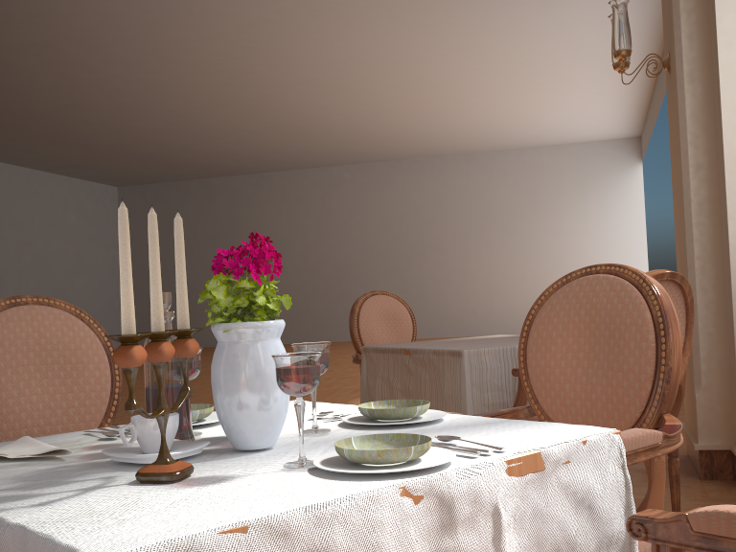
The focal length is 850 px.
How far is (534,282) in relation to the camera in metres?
18.2

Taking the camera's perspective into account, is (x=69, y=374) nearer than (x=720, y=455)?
Yes

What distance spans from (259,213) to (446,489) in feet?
62.8

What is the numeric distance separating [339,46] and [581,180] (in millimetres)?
8981

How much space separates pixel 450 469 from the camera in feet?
3.18

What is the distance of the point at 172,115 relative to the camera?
13.6m

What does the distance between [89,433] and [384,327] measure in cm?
303

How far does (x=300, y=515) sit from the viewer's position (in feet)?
2.69

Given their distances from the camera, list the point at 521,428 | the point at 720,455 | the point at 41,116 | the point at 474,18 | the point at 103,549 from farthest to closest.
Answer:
the point at 41,116 → the point at 474,18 → the point at 720,455 → the point at 521,428 → the point at 103,549

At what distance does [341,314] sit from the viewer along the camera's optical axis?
1928 cm

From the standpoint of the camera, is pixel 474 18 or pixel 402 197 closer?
pixel 474 18

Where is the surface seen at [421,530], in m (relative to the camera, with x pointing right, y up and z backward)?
(0.06, -0.28, -0.93)

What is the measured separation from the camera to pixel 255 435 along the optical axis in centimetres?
114

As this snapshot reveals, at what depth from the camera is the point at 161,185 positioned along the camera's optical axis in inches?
808

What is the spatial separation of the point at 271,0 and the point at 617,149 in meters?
10.9

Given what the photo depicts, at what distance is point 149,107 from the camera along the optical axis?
512 inches

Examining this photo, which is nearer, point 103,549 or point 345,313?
point 103,549

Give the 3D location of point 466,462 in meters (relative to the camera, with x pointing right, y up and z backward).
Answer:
(0.12, -0.22, -1.00)

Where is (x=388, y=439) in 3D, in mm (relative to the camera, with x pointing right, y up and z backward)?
(26, -206, -1070)

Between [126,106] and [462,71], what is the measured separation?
5.06m

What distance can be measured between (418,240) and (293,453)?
17787mm

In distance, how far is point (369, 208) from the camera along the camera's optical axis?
754 inches

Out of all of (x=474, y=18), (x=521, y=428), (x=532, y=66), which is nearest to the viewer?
(x=521, y=428)
